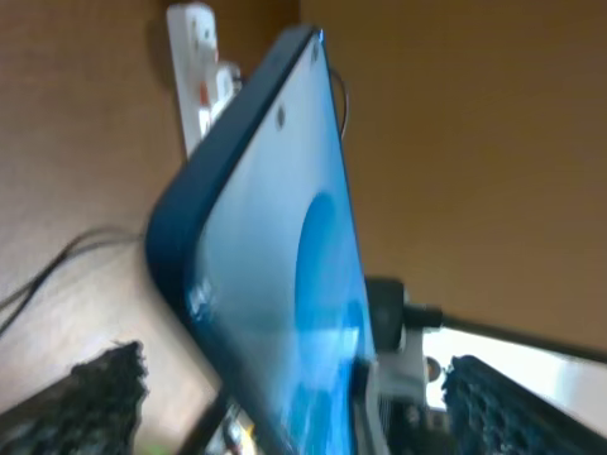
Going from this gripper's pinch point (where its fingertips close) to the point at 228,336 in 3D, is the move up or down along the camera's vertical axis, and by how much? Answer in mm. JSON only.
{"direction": "up", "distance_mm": 19}

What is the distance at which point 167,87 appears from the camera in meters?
0.44

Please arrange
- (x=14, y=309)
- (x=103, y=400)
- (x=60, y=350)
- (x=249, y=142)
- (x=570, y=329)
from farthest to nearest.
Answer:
(x=570, y=329), (x=60, y=350), (x=14, y=309), (x=103, y=400), (x=249, y=142)

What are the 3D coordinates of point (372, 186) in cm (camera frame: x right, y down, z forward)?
(14.5, -8.7, 86.7)

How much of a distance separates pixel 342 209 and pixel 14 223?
28.8 centimetres

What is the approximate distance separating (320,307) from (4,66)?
1.007 ft

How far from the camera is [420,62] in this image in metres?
0.73

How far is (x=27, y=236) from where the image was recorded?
0.31 meters

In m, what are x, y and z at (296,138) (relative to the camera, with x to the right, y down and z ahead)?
(-0.001, -0.017, 0.079)

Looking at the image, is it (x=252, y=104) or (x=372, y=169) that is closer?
(x=252, y=104)

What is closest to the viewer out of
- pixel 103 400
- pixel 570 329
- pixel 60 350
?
pixel 103 400

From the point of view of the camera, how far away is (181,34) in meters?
0.43

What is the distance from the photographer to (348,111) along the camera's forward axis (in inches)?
32.38

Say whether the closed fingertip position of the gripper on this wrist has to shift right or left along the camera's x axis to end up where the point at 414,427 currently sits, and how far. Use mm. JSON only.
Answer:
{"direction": "right", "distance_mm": 52}

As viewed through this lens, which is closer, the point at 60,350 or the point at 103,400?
the point at 103,400

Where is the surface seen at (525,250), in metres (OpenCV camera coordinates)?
(0.432, 0.046, 0.798)

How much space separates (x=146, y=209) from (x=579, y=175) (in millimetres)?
705

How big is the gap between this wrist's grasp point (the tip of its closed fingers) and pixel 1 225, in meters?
0.29

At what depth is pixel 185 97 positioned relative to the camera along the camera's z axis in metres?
0.46

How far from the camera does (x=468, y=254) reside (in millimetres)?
846

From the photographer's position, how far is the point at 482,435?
0.09 metres

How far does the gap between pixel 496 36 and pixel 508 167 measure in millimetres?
226

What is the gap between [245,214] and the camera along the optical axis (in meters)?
0.06

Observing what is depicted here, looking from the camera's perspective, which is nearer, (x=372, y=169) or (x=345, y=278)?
(x=345, y=278)

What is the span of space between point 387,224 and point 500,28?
41.3 centimetres

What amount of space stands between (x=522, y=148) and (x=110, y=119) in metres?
0.67

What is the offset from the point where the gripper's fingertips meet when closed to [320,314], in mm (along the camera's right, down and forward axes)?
(6, -13, 5)
